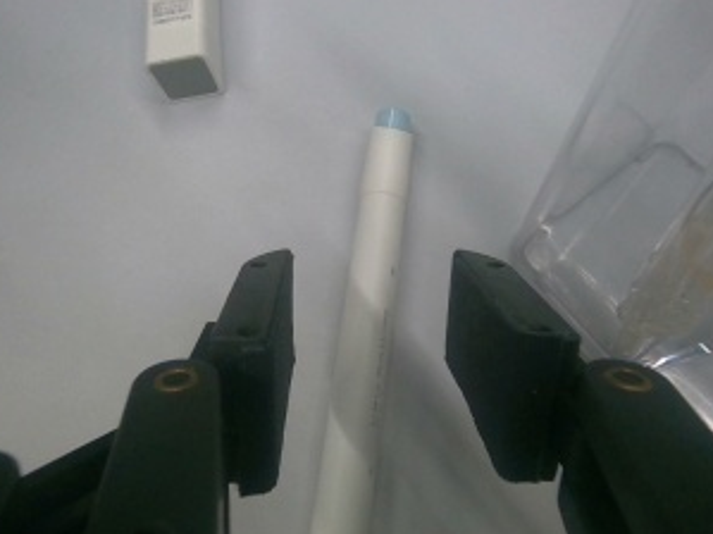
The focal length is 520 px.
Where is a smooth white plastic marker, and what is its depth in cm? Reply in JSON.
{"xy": [344, 506], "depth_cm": 11.2}
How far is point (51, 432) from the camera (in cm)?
13.6
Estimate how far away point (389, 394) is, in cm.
13.0
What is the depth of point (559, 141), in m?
0.149
